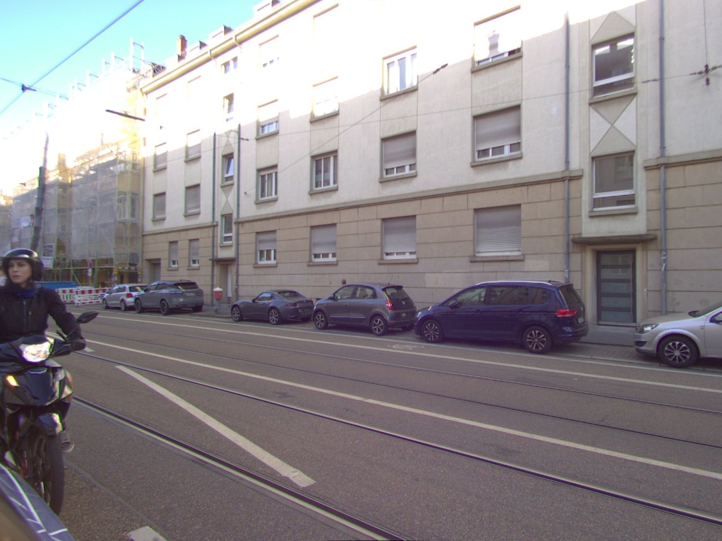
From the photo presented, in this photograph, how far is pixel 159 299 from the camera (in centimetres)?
2203

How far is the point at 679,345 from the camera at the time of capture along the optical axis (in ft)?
27.8

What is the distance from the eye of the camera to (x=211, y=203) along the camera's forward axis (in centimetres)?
2640

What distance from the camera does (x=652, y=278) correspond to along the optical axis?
12.0 m

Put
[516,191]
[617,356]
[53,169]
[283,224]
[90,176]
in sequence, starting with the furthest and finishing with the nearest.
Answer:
1. [53,169]
2. [90,176]
3. [283,224]
4. [516,191]
5. [617,356]

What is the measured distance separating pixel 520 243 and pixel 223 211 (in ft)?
56.4

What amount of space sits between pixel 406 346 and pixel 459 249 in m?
5.90

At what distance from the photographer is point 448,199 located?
1617 cm

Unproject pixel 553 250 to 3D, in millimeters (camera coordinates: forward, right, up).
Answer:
(13743, 5959, 585)

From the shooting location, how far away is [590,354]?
983 centimetres

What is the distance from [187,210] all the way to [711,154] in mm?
26282

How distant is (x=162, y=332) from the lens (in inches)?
537

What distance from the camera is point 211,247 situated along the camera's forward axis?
85.9ft

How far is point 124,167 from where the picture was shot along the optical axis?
32755 mm

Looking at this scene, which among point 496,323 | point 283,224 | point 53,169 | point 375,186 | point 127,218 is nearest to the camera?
point 496,323

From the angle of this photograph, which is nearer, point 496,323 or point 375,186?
point 496,323

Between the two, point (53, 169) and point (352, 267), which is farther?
point (53, 169)

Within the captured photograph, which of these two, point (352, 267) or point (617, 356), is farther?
point (352, 267)

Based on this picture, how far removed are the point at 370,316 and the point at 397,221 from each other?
18.1 ft

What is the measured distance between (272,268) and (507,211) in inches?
481

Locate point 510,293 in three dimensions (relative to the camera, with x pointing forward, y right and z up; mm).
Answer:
(11332, 3807, -563)

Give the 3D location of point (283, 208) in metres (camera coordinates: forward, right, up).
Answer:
(22.22, -3.79, 2.98)

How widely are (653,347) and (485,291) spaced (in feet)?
14.8
